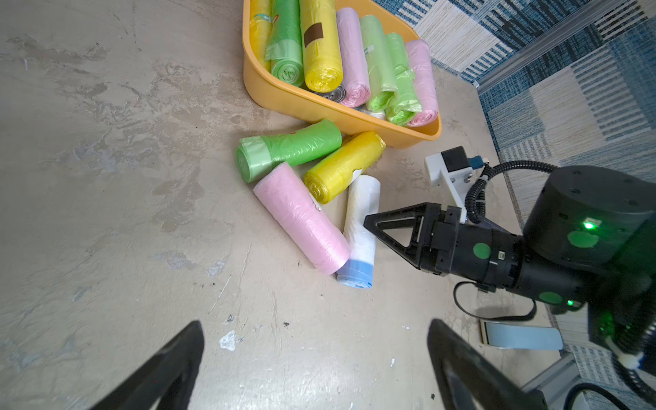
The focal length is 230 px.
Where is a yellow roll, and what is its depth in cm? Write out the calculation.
Pixel: (331, 175)
Edge pixels: (335, 151), (355, 177)
Span in the image = √((355 - 335)² + (177 - 151)²) = 33 px
Physical span ≈ 4.4 cm
Depth = focal length × physical span / span in the image = 230 × 4.4 / 33 = 30.7 cm
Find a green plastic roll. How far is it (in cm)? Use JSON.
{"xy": [263, 151], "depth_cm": 26.4}
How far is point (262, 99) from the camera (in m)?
0.30
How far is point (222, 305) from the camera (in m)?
0.24
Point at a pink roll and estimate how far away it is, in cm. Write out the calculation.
Pixel: (281, 191)
Edge pixels: (268, 174), (341, 266)
Span in the image = √((341 - 268)² + (266 - 174)²) = 117 px
Physical span ≈ 13.2 cm
Depth = focal length × physical span / span in the image = 230 × 13.2 / 117 = 25.9 cm
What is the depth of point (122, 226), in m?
0.21
